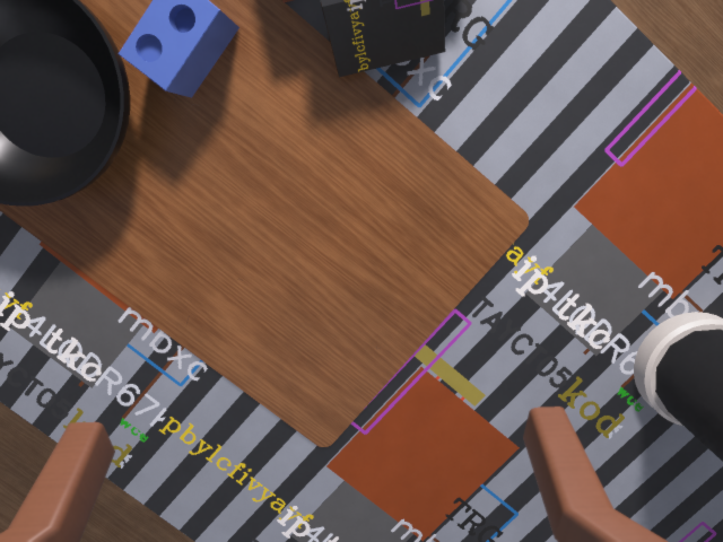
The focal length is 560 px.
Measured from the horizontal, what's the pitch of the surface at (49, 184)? 48 deg
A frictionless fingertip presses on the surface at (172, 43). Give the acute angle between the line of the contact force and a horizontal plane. 90 deg
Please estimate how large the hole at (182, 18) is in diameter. 0.6 inches
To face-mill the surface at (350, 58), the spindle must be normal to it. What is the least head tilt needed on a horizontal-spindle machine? 41 deg
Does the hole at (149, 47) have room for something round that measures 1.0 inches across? no
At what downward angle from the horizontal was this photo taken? 77 deg
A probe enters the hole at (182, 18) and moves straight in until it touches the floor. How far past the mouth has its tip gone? 0.4 inches
